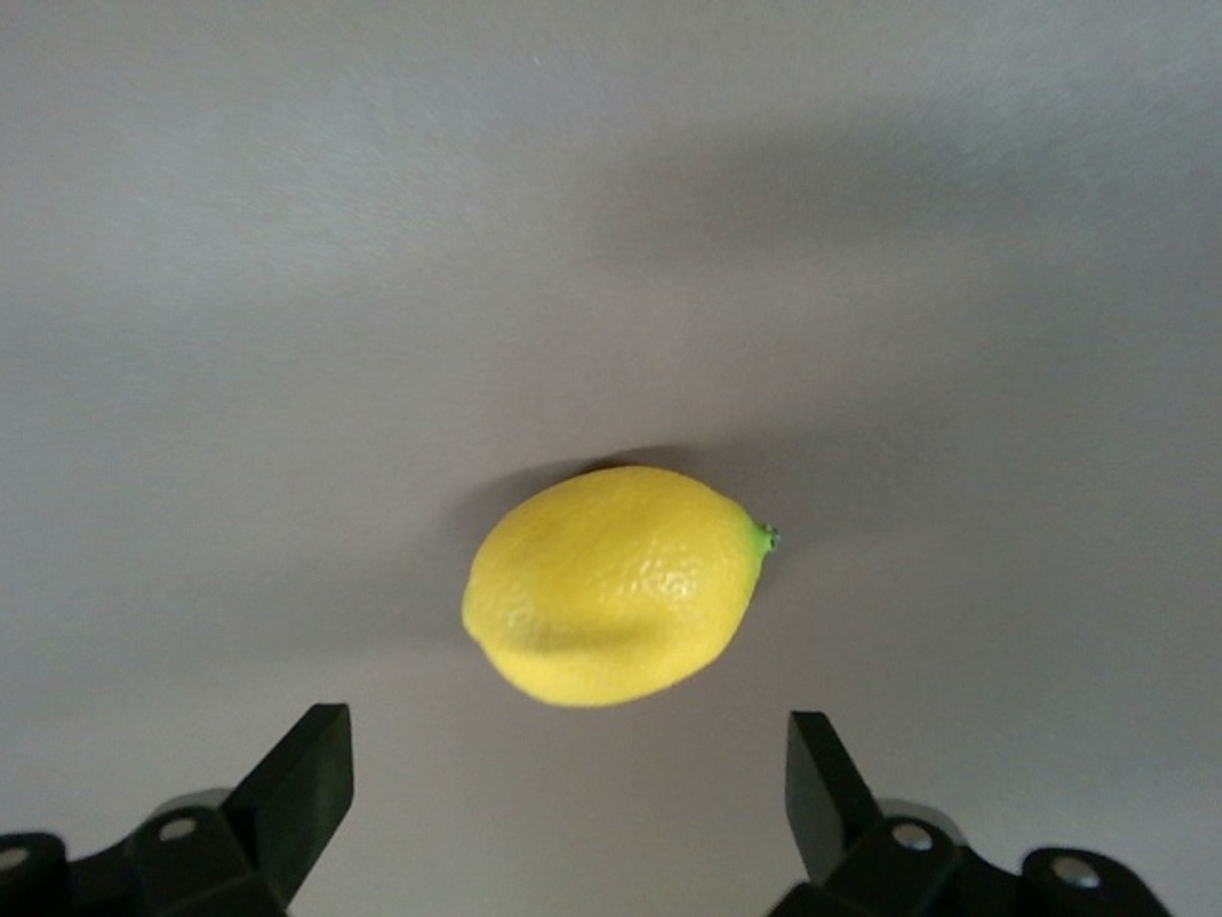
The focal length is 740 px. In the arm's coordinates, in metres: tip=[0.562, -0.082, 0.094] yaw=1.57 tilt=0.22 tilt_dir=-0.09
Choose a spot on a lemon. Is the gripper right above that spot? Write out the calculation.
Lemon: at (613, 585)
Going straight down, the gripper lands at: (578, 672)
Offset right in the image ≈ 0.009 m
Offset up in the image ≈ 0.023 m
Image right, in the arm's axes = (cos(yaw), sin(yaw)) = (cos(1.57), sin(1.57)) = (0.001, 1.000)
Image up, in the arm's axes = (-sin(yaw), cos(yaw)) = (-1.000, 0.001)
Move = offset right · image right + offset up · image up = 0.009 · (0.001, 1.000) + 0.023 · (-1.000, 0.001) = (-0.023, 0.009) m
Goal = tip + move = (0.562, -0.082) + (-0.023, 0.009) = (0.539, -0.073) m
Distance to move = √((-0.023)² + 0.009²) = 0.025 m
Lined up (within 0.02 m)? 0.025 ≥ 0.02, so no
